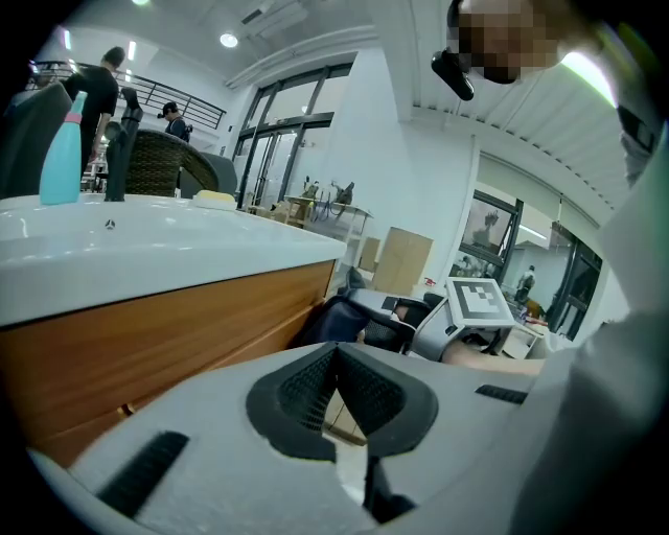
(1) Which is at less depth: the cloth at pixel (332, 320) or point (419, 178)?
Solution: the cloth at pixel (332, 320)
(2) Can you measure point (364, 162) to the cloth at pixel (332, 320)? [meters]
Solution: 2.61 meters
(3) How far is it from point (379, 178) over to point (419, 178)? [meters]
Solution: 0.57 meters
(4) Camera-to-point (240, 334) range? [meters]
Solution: 0.13 meters
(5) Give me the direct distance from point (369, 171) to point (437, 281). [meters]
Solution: 1.89 meters
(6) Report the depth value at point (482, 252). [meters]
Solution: 1.85 meters
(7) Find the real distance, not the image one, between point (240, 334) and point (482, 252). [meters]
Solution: 2.87 meters
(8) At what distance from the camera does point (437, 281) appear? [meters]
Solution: 1.97 meters
